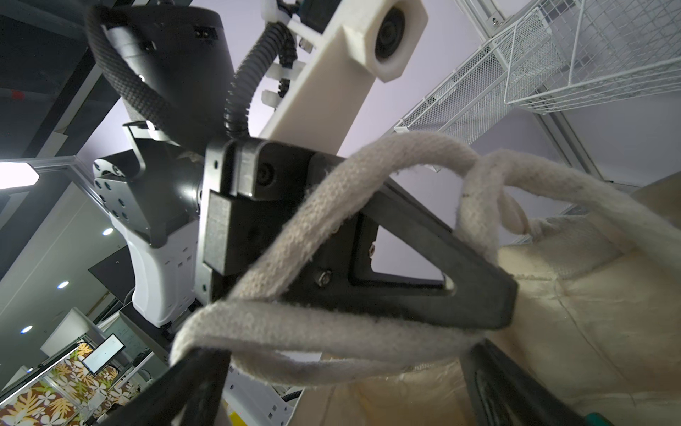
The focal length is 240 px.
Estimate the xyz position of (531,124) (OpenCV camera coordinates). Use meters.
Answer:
(0.449, -0.181, 0.569)

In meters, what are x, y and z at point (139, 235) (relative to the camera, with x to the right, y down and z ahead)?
(-0.164, 0.022, 0.193)

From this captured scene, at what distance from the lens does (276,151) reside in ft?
0.283

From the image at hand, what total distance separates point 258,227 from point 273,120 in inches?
1.82

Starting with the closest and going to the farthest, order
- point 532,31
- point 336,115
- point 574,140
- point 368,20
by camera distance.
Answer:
point 368,20 < point 336,115 < point 532,31 < point 574,140

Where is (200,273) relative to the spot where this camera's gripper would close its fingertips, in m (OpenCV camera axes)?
(-0.056, -0.025, 0.001)

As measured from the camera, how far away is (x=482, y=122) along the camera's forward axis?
429 millimetres

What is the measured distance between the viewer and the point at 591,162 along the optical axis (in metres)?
0.545

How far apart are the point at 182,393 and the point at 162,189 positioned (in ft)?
0.507

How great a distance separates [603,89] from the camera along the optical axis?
24.5cm

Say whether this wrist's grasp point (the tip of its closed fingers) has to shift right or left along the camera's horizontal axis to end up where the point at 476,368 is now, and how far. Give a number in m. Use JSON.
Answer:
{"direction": "right", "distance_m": 0.047}

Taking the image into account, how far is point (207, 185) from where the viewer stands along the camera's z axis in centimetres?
9.3

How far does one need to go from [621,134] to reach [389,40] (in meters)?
0.603

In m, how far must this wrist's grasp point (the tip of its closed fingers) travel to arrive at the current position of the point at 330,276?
0.024

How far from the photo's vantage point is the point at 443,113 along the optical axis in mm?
543

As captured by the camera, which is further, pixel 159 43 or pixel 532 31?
pixel 532 31

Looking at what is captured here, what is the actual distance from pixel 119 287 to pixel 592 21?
1217 millimetres

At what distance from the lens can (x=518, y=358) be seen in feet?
0.575

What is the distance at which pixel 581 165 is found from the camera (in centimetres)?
55.5

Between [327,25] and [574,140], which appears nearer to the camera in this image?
[327,25]

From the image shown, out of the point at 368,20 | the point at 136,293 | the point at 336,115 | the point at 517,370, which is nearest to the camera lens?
the point at 517,370

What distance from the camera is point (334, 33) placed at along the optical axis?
0.099m

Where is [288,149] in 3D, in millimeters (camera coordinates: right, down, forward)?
(-20, -20, 91)

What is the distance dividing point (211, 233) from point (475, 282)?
0.309 feet

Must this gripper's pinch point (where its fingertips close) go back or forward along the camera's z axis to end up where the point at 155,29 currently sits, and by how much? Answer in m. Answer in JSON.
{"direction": "forward", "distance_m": 0.038}

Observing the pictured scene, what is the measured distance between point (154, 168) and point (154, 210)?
3.0 centimetres

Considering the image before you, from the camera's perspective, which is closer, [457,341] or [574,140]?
[457,341]
